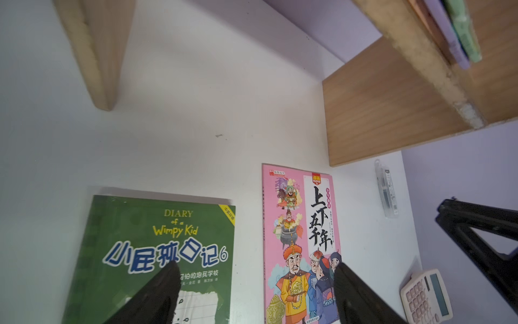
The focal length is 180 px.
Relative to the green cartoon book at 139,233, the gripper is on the right.
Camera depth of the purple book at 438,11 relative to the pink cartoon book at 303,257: closer.
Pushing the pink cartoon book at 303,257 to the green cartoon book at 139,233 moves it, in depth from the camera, closer
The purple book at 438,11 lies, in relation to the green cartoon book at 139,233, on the right side of it in the image.
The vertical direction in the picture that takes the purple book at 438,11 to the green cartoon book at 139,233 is down.
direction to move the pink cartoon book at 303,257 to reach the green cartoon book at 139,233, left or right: left
